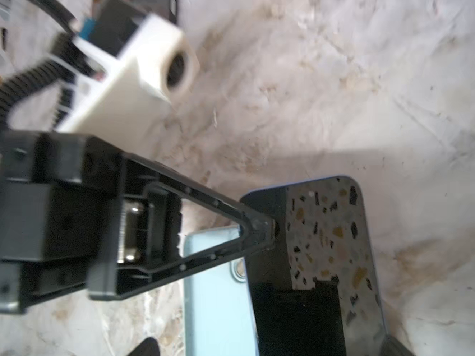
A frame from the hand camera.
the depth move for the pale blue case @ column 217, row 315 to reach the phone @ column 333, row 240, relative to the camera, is closer
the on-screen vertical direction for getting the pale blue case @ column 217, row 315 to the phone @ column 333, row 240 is up
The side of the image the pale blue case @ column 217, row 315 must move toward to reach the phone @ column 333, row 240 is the right.
